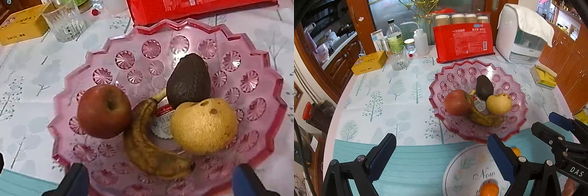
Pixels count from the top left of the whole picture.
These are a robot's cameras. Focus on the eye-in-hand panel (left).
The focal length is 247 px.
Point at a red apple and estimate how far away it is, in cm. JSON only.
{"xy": [104, 111], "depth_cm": 26.9}
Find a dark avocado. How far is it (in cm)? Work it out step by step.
Location: (188, 76)
Edges: (166, 85), (209, 73)
Span in the image = √((209 - 166)² + (85 - 73)²) = 45 px
Real span ≈ 5.6 cm
Depth = focal length · real span / span in the image = 247 · 5.6 / 45 = 30.7 cm
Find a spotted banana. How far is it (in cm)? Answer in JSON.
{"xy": [152, 146], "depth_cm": 26.3}
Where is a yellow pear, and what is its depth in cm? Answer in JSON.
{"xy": [203, 124], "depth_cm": 23.4}
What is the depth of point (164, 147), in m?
0.306
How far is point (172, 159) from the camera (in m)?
0.242
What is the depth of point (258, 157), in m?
0.204
